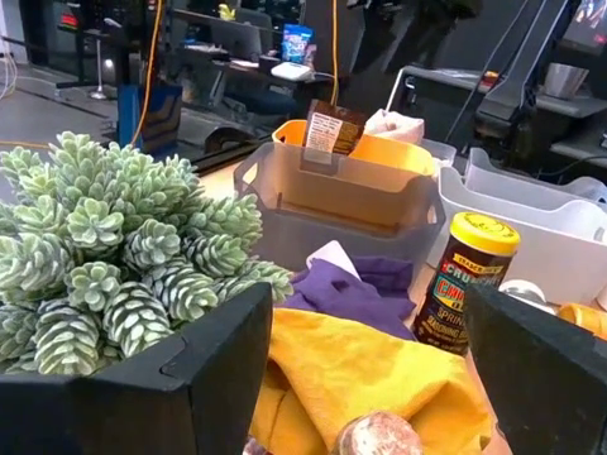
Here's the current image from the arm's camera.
Prompt: If the plant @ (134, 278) is going to bump into the brown foil packet @ (334, 132) by moving sideways, it has to move which way in the picture, right or left?
Response: right

Prompt: To check whether a tray fits between them, you run a ruler from the plant toward the brown foil packet @ (334, 132). Which way in the picture does it point, right or left?
Response: right

Prompt: Which side of the photo, top or bottom, should a crop start from so that the plant disappears before the brown foil packet @ (334, 132)?
Response: bottom

